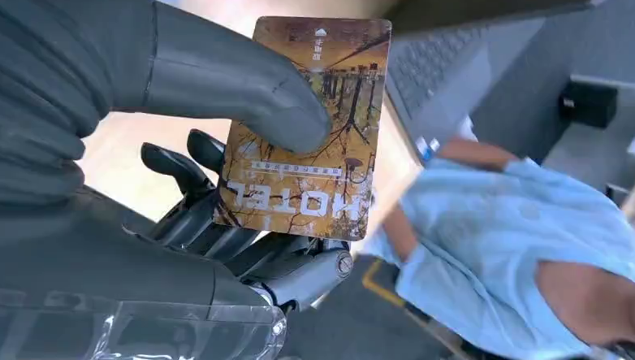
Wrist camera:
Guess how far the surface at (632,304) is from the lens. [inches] 23.7
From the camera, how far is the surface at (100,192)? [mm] 310
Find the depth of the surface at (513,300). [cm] 68.8
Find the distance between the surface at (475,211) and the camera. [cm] 79.7
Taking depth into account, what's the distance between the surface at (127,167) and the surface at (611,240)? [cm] 88.6
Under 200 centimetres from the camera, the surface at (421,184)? Yes
